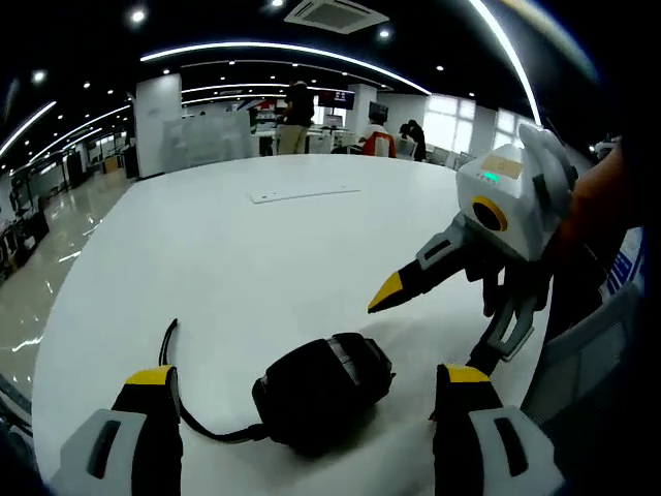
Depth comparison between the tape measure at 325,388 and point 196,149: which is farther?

Of the pair the tape measure at 325,388 and point 196,149, the one farther out is point 196,149.

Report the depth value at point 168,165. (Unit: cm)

Seen from the camera, point 168,165 lies at a depth of 84.9 cm.

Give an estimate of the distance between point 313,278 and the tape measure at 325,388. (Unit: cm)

The vector from point 313,278 to the tape measure at 325,388 has a length of 18.8 cm.

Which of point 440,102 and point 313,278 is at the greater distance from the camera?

Between point 313,278 and point 440,102, the one that lies farther from the camera is point 440,102.

